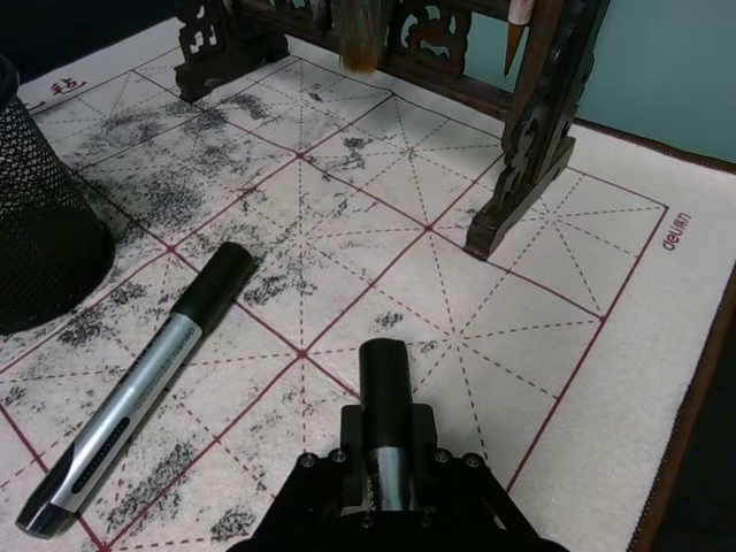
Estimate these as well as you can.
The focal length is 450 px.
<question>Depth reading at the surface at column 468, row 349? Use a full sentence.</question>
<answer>The distance between the lens and the surface at column 468, row 349 is 20.4 cm.</answer>
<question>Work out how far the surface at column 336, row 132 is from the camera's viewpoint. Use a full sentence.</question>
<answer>From the viewpoint of this photo, the surface at column 336, row 132 is 30.9 cm away.</answer>
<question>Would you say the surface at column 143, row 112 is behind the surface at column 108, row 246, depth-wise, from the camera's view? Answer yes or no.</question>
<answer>Yes.</answer>
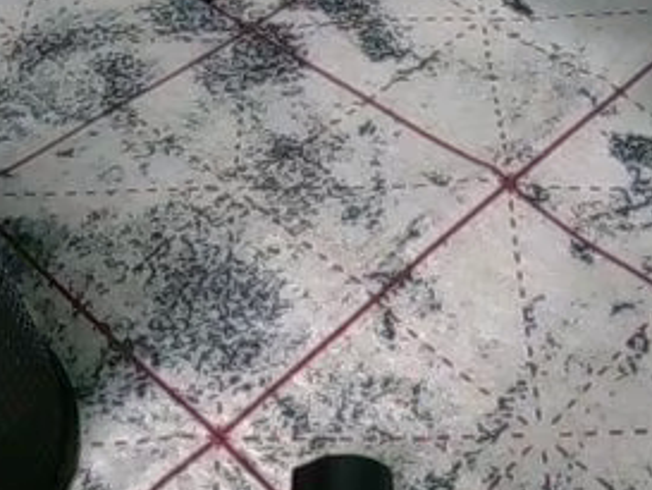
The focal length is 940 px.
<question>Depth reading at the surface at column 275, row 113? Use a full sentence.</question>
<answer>The distance between the lens and the surface at column 275, row 113 is 26.5 cm.</answer>
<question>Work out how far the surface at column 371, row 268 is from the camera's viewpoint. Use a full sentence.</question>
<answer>From the viewpoint of this photo, the surface at column 371, row 268 is 23.0 cm away.</answer>
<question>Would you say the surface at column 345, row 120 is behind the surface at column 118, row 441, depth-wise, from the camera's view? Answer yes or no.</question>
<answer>Yes.</answer>
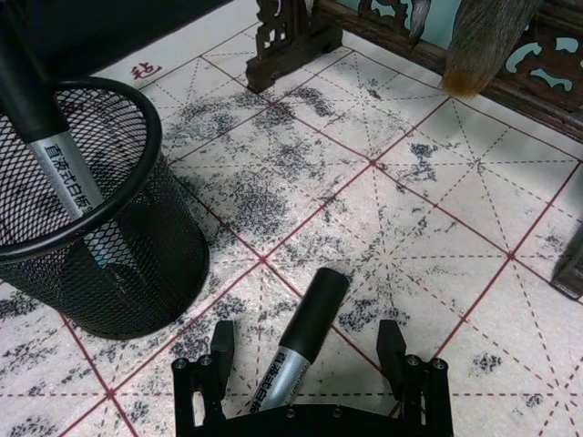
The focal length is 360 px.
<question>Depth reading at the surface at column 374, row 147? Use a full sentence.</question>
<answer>The distance between the lens and the surface at column 374, row 147 is 25.1 cm.</answer>
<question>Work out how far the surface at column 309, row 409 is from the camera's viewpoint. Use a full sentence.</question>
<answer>From the viewpoint of this photo, the surface at column 309, row 409 is 10.4 cm away.</answer>
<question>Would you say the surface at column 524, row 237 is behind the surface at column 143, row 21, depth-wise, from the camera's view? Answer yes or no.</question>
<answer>No.</answer>
